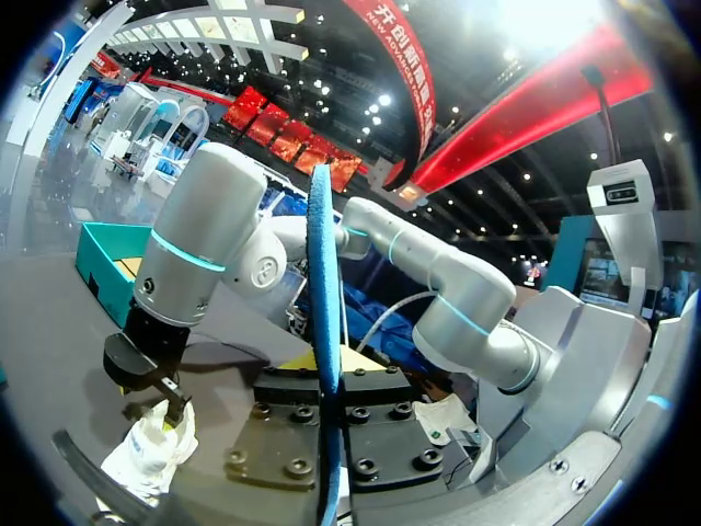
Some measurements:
farther object (point (516, 185) | point (329, 117)): Point (329, 117).
measured depth of point (368, 192): 7.18m.
distance from camera to point (354, 186): 7.11m.
point (244, 137) observed depth: 6.12m.
sensor-to-point (470, 223) distance: 7.48m.
estimated depth of point (169, 353): 0.19m.
